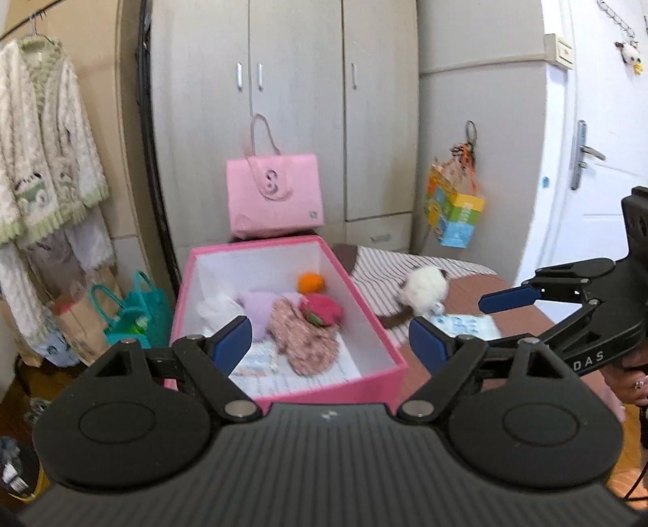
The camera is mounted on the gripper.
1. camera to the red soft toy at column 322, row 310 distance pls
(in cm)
40 centimeters
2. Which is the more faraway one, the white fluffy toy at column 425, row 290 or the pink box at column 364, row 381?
the white fluffy toy
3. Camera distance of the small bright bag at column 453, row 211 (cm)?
90 centimeters
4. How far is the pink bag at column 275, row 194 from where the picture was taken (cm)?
99 centimeters
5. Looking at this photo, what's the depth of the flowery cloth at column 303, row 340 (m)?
0.35 meters
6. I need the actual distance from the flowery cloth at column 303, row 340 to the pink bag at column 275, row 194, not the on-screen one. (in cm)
72 centimeters
